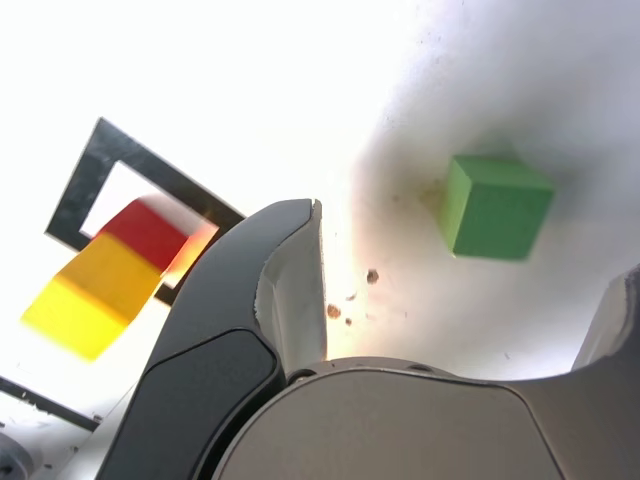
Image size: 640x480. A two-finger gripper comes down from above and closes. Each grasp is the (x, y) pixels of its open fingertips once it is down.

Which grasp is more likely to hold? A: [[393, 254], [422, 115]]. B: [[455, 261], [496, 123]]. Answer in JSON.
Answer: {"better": "B", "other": "misses"}

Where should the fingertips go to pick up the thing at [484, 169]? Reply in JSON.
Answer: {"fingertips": [[431, 254], [546, 134]]}

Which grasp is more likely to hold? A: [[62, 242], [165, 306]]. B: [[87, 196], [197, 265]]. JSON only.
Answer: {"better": "A", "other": "misses"}

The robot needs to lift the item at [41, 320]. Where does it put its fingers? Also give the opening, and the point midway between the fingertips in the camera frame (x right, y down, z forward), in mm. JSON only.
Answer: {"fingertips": [[52, 249], [157, 319]], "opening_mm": 63, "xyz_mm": [-111, 24, 205]}

